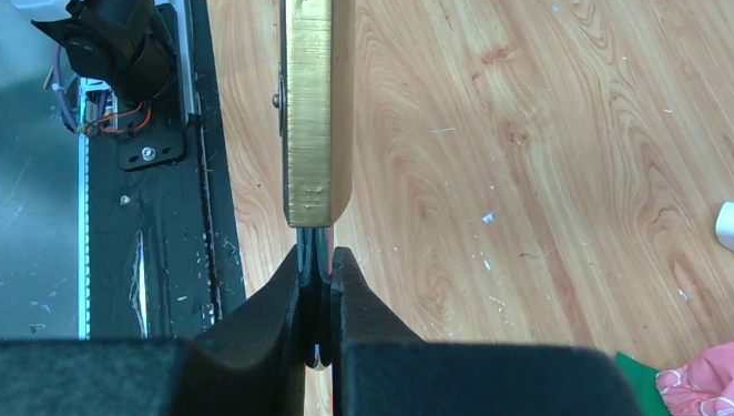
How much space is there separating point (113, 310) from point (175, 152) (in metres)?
0.159

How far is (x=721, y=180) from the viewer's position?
0.415 m

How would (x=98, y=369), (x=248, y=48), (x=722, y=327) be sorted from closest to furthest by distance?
(x=98, y=369)
(x=722, y=327)
(x=248, y=48)

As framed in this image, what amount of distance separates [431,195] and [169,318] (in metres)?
0.261

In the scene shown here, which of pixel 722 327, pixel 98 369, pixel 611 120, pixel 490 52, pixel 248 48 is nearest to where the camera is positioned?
pixel 98 369

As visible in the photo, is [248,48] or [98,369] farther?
[248,48]

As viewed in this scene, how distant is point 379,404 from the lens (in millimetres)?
32

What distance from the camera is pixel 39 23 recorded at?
0.361 m

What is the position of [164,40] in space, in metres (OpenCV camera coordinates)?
(-0.207, -0.171, 0.472)

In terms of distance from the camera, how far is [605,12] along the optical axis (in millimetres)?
477

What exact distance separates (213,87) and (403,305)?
0.986 ft

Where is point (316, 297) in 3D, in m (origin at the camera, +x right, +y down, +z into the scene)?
(-0.012, 0.021, 0.110)

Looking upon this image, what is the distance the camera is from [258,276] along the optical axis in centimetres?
42.6

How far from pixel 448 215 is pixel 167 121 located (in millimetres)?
296

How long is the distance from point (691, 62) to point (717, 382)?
0.955 feet

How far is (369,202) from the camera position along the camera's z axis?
0.438m

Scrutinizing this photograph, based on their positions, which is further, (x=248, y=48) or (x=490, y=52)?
(x=248, y=48)

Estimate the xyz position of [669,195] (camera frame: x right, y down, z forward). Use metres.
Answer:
(0.257, -0.011, 0.416)

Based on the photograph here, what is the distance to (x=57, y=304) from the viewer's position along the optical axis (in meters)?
0.432

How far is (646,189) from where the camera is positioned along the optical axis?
419mm

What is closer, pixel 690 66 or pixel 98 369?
pixel 98 369

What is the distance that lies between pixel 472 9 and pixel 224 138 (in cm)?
28.8

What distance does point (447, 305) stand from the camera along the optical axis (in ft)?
1.326
